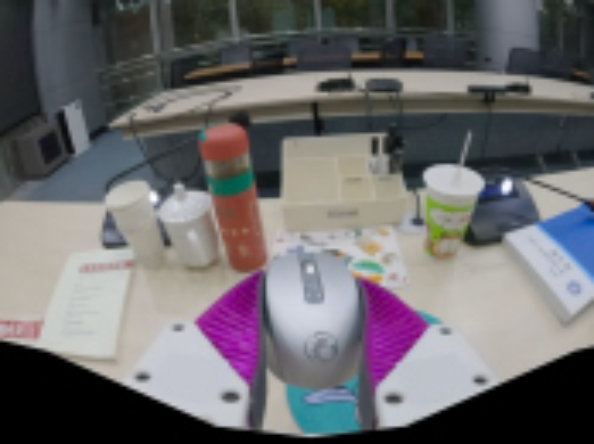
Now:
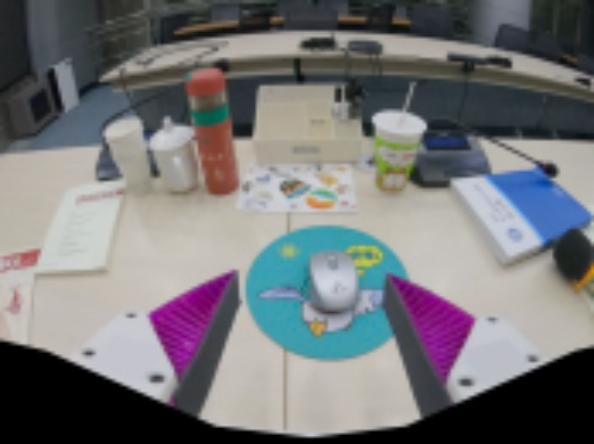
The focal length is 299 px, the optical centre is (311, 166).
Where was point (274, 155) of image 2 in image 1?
[306, 221]
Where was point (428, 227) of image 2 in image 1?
[487, 294]
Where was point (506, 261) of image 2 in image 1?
[568, 318]
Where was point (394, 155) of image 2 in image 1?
[449, 219]
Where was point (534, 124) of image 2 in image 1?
[554, 149]
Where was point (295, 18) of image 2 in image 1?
[307, 59]
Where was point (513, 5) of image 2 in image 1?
[521, 26]
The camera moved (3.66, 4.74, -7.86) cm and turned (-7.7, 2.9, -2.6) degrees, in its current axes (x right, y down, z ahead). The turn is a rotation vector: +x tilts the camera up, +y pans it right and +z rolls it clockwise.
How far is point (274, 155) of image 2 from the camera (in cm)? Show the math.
Same point in image 1: (306, 221)
Lens distortion: small
Without the rotation = (306, 221) rotated by (7.7, -2.9, 2.6) degrees = (289, 180)
Disparity in y = 180 - 155 = 25 px
Pixels from centre = 180 - 166 = 14 px
Depth = (focal length * move down - pixels from centre * move ahead) / disparity = (299 * 4.74 - 14 * (-7.86)) / 25 = (1417.26 - (-110.04)) / 25 = 1527.3 / 25 = 61.1 cm
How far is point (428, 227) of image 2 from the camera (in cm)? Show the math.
Same point in image 1: (487, 294)
Lens distortion: too large to triangulate
Depth by eye: about 46.1 cm
